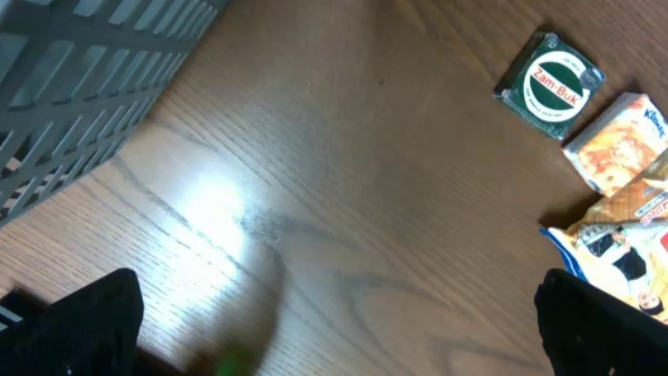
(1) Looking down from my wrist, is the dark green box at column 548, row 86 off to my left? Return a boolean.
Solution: false
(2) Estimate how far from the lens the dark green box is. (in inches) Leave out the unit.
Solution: 12.9
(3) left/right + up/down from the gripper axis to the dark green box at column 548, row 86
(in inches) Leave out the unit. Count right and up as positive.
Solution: [6.7, -1.1]
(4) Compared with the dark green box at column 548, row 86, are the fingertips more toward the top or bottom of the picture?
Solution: bottom
